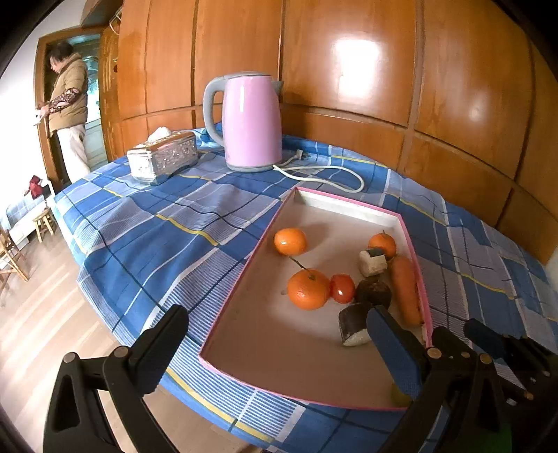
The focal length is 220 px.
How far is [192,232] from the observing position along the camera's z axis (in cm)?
28.3

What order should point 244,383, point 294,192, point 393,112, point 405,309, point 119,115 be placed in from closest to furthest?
point 244,383 < point 405,309 < point 294,192 < point 393,112 < point 119,115

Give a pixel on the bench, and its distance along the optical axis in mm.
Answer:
(146, 223), 307 mm

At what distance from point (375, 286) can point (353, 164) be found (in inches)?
17.01

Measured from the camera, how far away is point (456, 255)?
0.947ft

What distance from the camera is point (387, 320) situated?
0.277 feet

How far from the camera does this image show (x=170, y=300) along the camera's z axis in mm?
198

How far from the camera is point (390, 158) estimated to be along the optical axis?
493 millimetres

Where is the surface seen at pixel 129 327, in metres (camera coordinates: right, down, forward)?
(-0.162, 0.093, 0.183)

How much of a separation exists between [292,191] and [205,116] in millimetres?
330

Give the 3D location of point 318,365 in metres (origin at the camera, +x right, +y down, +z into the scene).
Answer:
(0.034, 0.100, 0.153)

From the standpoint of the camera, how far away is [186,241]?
26.9 cm

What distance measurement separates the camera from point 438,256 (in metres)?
0.284

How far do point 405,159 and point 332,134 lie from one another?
0.214 m

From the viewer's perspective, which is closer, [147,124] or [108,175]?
[108,175]

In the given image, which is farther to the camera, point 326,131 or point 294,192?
point 326,131

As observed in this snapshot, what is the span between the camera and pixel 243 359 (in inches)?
6.02

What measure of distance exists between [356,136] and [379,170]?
0.113 meters
